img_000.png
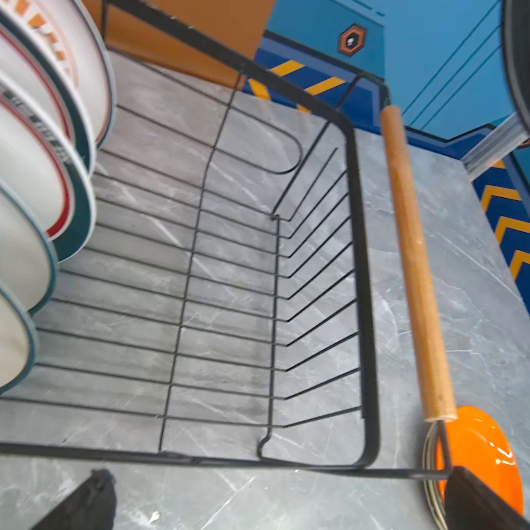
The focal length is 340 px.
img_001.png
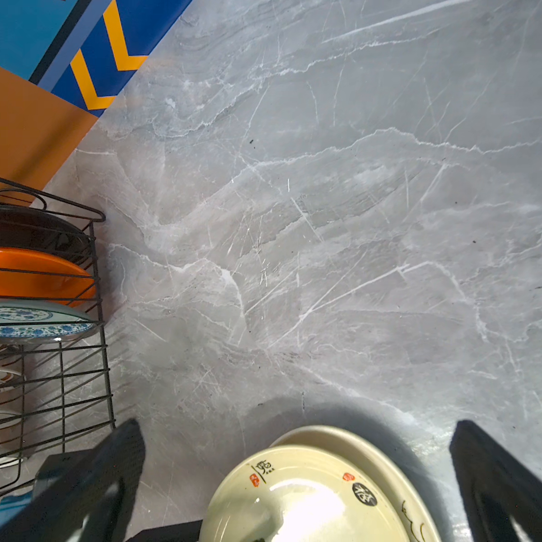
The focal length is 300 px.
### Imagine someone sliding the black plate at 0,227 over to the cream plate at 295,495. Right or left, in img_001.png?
right

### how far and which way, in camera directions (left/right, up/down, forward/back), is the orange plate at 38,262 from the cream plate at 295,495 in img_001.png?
left 276 millimetres, up 166 millimetres, forward 94 millimetres

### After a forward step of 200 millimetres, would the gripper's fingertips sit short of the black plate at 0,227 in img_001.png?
yes

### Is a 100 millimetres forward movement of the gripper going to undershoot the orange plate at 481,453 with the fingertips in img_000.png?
yes

